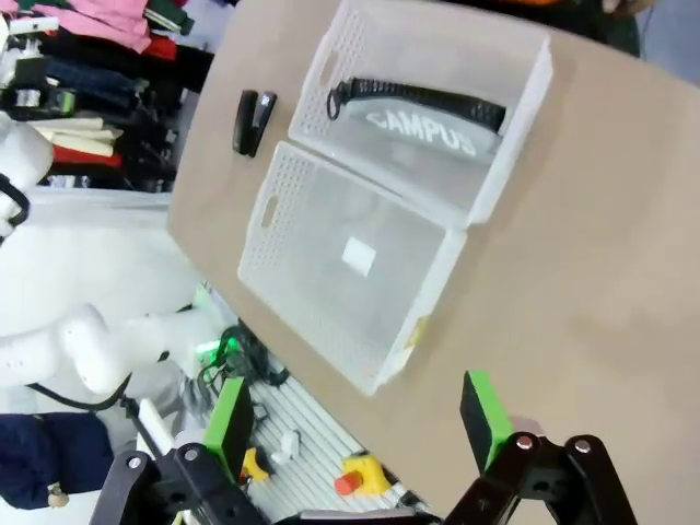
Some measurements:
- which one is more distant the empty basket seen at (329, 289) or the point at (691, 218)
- The empty basket seen at (329, 289) is farther.
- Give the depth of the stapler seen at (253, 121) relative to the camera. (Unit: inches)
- Depth: 26 in.
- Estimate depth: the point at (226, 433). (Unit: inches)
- I'd say 4 in.
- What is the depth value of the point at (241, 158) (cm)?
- 71 cm.
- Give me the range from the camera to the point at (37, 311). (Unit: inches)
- 58 in from the camera.
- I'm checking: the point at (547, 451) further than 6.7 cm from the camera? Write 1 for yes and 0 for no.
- 1
